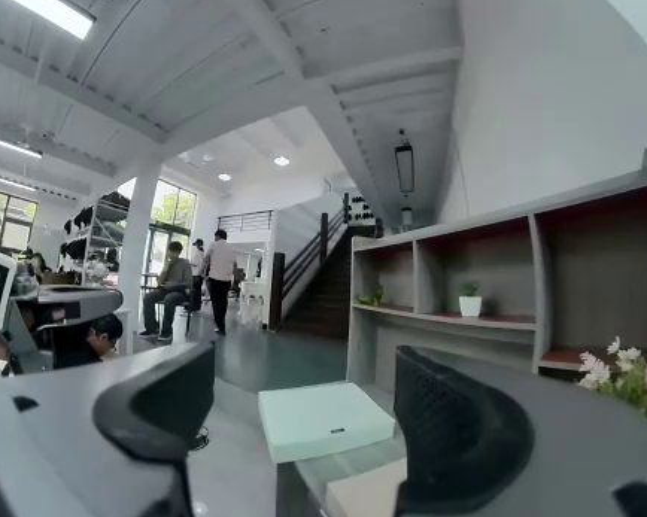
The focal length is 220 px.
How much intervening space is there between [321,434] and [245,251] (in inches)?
178.58

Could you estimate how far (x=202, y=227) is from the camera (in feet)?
14.66

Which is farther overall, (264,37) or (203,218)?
(203,218)

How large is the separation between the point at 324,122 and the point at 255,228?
3.08 meters

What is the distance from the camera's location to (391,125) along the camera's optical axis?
2299mm

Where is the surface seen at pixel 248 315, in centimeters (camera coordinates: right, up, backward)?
(-137.9, -106.7, -398.3)

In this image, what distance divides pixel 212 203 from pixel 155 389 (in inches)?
211.41

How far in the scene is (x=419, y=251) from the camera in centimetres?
62.4

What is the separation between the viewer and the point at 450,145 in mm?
2345

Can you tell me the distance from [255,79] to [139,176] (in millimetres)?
2203

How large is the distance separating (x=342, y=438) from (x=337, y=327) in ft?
10.48

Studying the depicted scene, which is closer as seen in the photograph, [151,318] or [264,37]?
[264,37]

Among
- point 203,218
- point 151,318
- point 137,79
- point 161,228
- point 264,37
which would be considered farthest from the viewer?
point 203,218

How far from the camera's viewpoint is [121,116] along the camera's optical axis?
1691mm

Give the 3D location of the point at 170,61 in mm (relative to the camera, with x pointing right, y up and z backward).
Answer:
(-1330, 1739, -1291)

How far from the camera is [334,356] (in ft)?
8.58

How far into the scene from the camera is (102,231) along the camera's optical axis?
216.9 centimetres

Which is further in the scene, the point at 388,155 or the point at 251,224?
the point at 251,224

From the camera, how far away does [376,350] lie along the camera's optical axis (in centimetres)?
90.5

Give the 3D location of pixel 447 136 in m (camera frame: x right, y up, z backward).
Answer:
(1.556, 1.461, -2.365)

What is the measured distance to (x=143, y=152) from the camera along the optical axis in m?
2.55

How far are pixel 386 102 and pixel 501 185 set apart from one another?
147.6cm

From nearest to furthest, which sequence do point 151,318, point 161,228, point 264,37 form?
point 264,37 → point 151,318 → point 161,228
